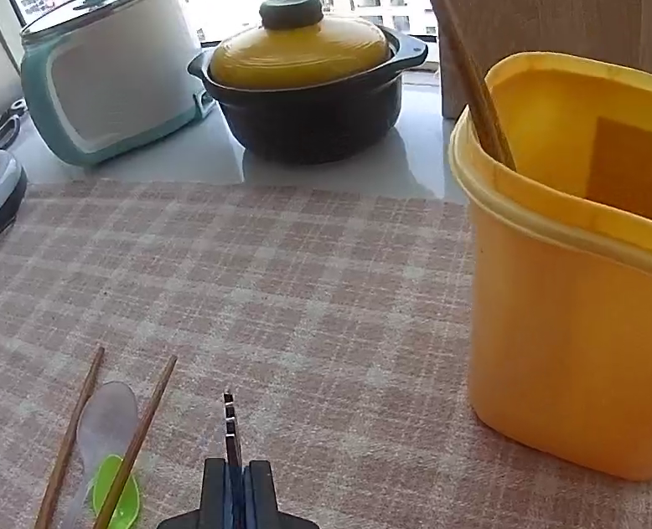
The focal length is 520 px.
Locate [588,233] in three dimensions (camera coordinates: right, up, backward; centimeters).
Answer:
(6.9, 1.0, -12.2)

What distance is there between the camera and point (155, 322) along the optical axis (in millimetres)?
305

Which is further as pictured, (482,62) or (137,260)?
(482,62)

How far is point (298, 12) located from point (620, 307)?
0.32m

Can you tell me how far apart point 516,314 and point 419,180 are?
0.23m

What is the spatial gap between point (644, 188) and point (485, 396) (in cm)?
12.4

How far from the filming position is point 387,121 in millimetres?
402

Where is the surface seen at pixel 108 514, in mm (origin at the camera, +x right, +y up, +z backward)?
(-98, -116, -203)

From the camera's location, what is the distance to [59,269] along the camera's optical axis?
359 millimetres

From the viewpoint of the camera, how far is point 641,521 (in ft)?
0.60

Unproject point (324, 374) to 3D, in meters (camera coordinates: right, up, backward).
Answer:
(0.000, -0.057, -0.264)

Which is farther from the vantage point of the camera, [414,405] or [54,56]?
[54,56]

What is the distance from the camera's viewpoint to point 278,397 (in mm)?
256

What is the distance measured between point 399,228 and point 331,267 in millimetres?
56

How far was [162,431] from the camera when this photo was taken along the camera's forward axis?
0.25m

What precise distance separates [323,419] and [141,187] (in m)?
0.28

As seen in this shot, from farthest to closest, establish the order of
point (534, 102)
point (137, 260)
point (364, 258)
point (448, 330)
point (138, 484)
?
point (137, 260)
point (364, 258)
point (448, 330)
point (138, 484)
point (534, 102)

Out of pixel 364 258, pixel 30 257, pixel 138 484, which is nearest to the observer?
pixel 138 484

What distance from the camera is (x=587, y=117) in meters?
0.20

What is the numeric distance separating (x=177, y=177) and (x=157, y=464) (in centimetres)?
26.8

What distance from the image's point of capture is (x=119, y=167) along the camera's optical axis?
0.46 m

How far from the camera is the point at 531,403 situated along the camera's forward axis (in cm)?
19.4

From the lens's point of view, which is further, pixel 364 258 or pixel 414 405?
pixel 364 258
